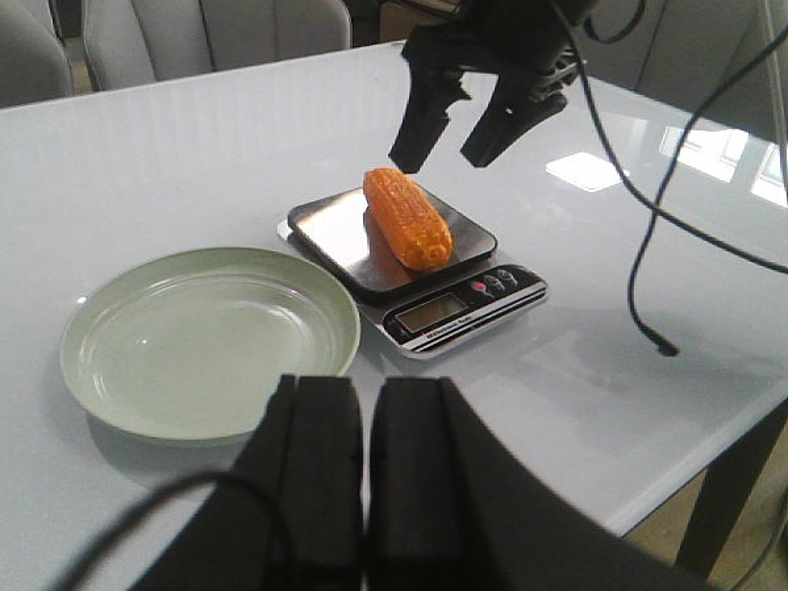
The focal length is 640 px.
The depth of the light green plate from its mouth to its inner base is 2.1 centimeters.
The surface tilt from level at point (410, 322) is 2 degrees.
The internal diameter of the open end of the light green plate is 18.4 centimeters.
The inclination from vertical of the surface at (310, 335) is 79 degrees.
